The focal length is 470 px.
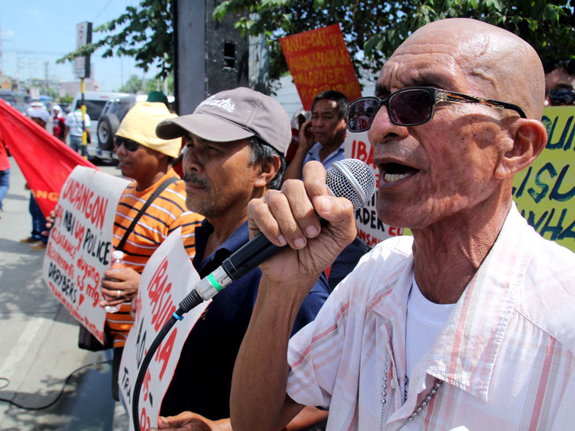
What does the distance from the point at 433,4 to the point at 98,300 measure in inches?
113

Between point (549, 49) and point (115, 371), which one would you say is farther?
point (549, 49)

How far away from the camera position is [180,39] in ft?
19.2

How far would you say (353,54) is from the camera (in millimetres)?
5400

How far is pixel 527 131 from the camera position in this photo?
109 centimetres

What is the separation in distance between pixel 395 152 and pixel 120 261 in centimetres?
195

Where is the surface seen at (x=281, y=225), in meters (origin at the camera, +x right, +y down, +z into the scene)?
(-0.01, 0.02, 1.03)

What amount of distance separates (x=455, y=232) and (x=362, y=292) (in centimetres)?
30

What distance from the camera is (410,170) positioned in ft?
3.64

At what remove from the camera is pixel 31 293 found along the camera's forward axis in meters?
6.17

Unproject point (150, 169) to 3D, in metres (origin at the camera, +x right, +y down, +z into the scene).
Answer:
(-0.92, -0.31, 3.21)

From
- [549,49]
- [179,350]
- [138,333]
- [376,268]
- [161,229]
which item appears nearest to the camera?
[376,268]

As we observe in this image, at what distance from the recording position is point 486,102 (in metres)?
1.05

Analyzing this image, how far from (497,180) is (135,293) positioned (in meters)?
2.04

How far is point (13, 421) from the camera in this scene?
3.66 meters

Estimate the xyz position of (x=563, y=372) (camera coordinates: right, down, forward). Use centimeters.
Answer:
(51, 29, 85)

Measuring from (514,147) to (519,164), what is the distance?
4 cm

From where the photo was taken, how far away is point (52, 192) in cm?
420

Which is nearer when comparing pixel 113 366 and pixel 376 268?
pixel 376 268

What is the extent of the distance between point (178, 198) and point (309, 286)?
77.5 inches

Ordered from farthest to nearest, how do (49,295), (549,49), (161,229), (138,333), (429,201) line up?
(49,295) → (549,49) → (161,229) → (138,333) → (429,201)

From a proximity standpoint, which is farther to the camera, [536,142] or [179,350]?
[179,350]

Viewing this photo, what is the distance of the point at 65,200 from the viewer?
11.8 ft
